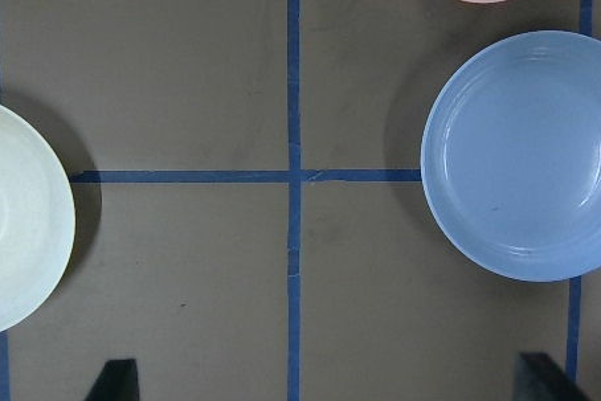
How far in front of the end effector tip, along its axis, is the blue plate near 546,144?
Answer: 13.9 inches
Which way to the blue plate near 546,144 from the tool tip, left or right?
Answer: Right
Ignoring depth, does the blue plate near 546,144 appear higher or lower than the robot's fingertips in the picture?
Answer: Higher
